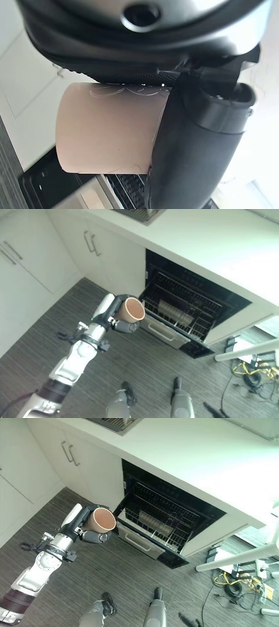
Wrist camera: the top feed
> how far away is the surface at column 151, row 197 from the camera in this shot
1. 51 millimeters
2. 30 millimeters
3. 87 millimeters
3. 87 millimeters
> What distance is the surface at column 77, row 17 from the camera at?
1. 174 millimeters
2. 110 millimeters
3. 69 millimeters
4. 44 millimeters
4. 44 millimeters
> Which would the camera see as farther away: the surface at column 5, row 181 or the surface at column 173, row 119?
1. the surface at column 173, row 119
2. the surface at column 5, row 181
2. the surface at column 5, row 181
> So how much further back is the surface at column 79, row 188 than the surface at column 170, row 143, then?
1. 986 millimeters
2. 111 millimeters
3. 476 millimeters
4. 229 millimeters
4. 229 millimeters
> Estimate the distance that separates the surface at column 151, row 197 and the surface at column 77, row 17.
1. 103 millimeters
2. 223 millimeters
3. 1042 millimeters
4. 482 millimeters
1. 103 millimeters
